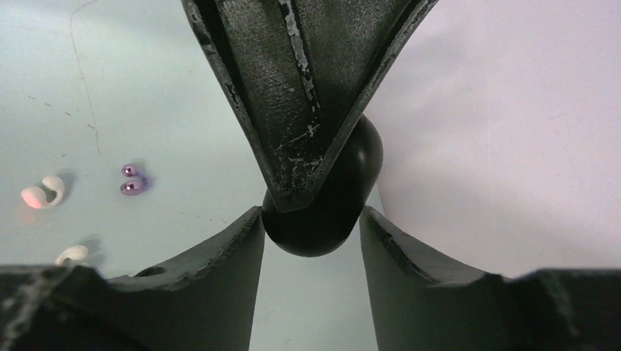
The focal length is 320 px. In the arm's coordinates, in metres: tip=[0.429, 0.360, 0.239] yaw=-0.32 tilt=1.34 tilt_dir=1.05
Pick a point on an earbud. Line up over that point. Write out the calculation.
Earbud: at (33, 194)
Where the gripper would land: (312, 212)
Gap right in the image ≈ -0.110 m
Gap up in the image ≈ 0.038 m
Image right, in the arm's axes = (cos(yaw), sin(yaw)) = (cos(-0.32), sin(-0.32)) = (0.949, -0.315)
Image up, in the arm's axes = (-sin(yaw), cos(yaw)) = (0.315, 0.949)
Move = gap right · image right + gap up · image up = -0.110 · (0.949, -0.315) + 0.038 · (0.315, 0.949) = (-0.092, 0.071) m
New position = tip + move = (0.429, 0.360) + (-0.092, 0.071) = (0.337, 0.431) m
Length of the move = √((-0.092)² + 0.071²) = 0.116 m
Lined up already (within 0.02 m)? 0.116 ≥ 0.02, so no
